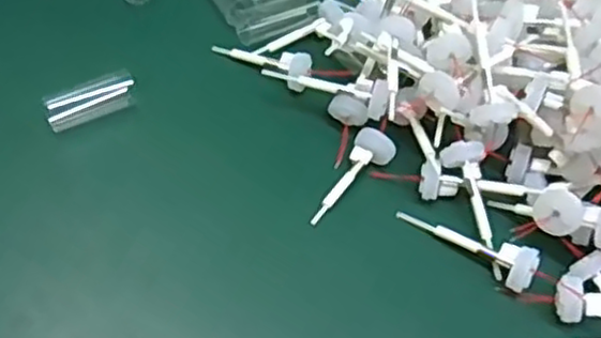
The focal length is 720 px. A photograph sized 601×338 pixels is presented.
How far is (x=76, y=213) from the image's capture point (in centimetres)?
35.9

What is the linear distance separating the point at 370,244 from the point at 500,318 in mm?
67

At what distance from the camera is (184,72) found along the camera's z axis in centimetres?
41.6

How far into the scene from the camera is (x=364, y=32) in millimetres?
380

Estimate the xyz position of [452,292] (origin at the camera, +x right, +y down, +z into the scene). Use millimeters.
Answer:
(70, 58, 347)

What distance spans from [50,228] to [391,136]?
0.183m

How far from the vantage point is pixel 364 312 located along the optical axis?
0.338 meters

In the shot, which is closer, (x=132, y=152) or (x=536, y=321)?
(x=536, y=321)

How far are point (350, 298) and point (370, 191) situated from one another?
0.062m

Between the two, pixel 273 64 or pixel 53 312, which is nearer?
pixel 53 312

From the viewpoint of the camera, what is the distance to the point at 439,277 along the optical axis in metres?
0.350

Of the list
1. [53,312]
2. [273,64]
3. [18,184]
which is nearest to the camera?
[53,312]

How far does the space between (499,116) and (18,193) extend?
0.793ft

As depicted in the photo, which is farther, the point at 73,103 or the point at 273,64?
the point at 273,64

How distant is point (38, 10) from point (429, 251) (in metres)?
0.271

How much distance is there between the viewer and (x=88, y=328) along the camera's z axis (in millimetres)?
324

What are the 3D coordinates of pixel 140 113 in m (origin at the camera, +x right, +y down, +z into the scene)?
(-0.090, -0.031, 0.396)

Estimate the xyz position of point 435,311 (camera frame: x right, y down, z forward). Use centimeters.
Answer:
(6.1, 6.6, 34.0)

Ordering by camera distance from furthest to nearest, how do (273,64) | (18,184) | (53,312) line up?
1. (273,64)
2. (18,184)
3. (53,312)

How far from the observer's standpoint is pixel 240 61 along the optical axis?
0.418m

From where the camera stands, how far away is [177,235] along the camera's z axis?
0.360 metres

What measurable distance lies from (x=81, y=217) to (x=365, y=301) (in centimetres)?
14.8

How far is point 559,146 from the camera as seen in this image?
362 millimetres
